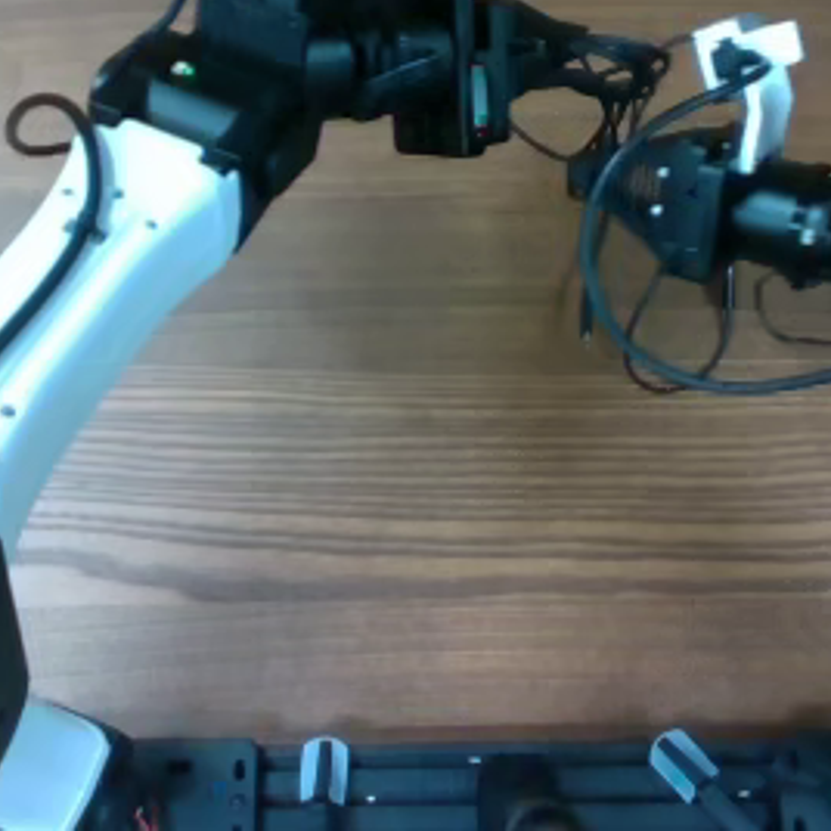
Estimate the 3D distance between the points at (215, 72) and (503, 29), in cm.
16.4
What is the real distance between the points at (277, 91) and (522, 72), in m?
0.160
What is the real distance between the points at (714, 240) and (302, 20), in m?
0.246
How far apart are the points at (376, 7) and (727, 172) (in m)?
0.191
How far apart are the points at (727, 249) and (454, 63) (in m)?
0.178
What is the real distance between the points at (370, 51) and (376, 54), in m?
0.005
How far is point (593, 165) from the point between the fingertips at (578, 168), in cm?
1.5
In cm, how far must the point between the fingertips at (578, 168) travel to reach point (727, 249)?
10.2
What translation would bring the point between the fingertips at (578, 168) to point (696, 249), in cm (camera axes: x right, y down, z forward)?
5.3, 4.6, -7.6
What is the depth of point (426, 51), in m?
0.660
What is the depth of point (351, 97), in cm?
65.2
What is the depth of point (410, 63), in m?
0.657
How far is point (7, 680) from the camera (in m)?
0.469
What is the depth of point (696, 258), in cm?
71.4
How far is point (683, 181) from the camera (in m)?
0.735
